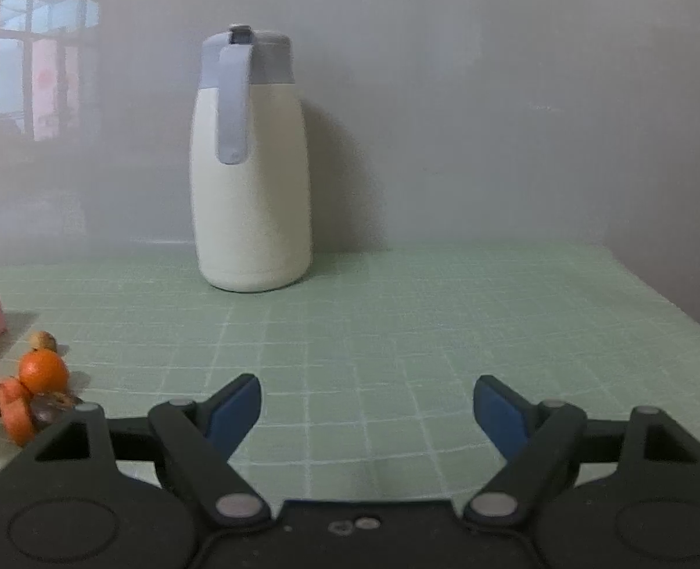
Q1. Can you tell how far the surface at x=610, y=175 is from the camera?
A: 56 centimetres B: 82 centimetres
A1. A

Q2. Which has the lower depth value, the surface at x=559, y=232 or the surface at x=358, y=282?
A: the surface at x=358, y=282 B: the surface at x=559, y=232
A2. A

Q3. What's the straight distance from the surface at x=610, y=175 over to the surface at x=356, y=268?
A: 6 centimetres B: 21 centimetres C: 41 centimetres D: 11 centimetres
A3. C

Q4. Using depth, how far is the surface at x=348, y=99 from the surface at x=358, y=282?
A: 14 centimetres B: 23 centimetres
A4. B

